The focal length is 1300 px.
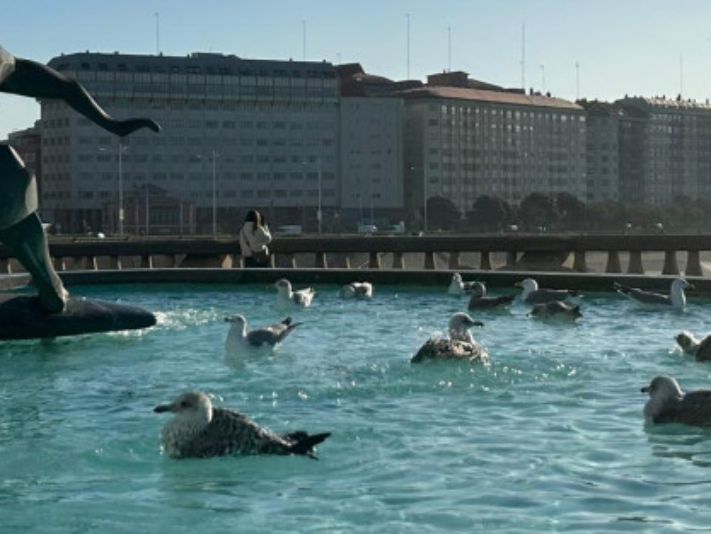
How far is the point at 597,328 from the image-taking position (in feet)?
61.5

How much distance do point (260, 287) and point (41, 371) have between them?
1159cm

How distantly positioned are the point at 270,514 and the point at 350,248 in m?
25.9

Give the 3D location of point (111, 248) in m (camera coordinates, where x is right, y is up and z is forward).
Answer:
(-6.02, 0.47, 32.14)

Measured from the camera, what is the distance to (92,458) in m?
9.87

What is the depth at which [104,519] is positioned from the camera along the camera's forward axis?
26.3 ft

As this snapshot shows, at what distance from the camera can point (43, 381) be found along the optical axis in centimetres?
1416

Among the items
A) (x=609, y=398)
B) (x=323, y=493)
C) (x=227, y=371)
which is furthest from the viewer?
(x=227, y=371)

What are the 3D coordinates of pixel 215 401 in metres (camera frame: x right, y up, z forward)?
(-1.32, -1.27, 12.37)

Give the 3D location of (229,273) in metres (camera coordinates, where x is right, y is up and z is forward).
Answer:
(-2.63, -0.14, 27.14)

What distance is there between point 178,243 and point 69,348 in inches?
620

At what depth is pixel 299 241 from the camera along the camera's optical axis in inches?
1313

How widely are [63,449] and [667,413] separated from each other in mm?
4792

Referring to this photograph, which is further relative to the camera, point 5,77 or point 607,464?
point 5,77

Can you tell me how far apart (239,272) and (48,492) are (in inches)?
719

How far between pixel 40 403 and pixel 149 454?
3.12m

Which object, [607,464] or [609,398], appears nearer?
[607,464]

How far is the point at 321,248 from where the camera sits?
33.3 meters

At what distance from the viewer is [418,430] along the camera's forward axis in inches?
423

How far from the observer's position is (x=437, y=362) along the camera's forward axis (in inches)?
558

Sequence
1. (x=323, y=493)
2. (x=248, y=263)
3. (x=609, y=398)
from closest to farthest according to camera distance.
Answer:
(x=323, y=493) < (x=609, y=398) < (x=248, y=263)

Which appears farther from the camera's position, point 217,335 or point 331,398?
point 217,335

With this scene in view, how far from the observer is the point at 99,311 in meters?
17.7
